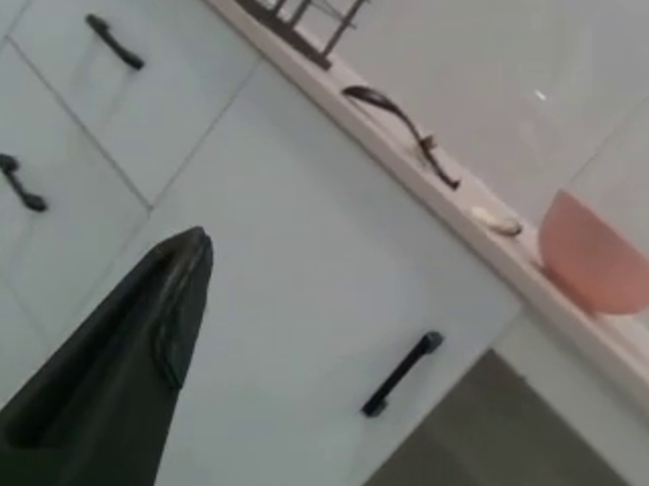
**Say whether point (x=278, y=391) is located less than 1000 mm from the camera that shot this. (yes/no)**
yes

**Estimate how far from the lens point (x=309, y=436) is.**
643 mm

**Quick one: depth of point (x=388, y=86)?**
1323 mm

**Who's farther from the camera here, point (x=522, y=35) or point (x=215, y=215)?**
point (x=522, y=35)

